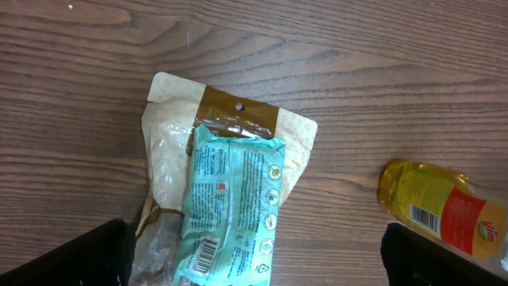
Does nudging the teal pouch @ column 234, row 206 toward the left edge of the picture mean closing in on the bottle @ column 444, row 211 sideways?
no

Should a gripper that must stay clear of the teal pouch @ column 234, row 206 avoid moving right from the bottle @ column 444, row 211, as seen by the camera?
no

